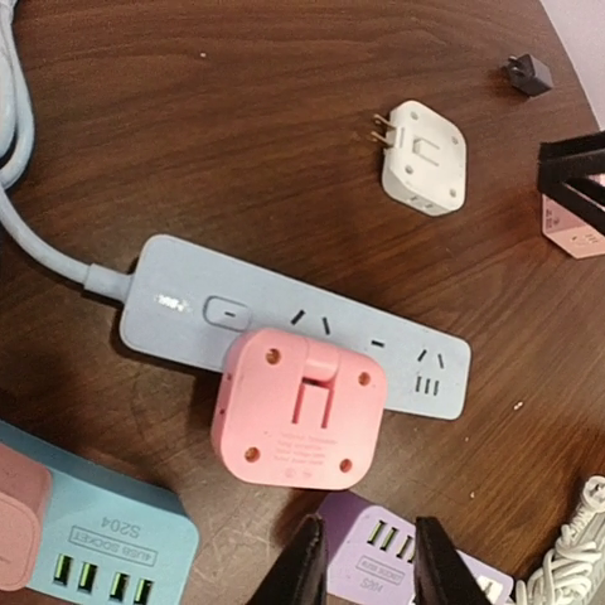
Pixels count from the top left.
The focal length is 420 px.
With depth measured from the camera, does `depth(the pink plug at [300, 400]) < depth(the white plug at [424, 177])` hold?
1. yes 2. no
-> 1
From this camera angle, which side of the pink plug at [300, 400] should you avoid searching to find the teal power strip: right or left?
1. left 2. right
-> 2
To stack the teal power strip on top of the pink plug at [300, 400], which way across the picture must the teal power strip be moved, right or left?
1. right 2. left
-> 1
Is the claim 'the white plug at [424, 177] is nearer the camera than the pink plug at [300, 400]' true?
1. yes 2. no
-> 2
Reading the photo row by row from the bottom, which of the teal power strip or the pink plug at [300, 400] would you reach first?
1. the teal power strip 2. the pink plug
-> 1
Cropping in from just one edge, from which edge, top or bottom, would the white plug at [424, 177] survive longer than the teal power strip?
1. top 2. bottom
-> 2
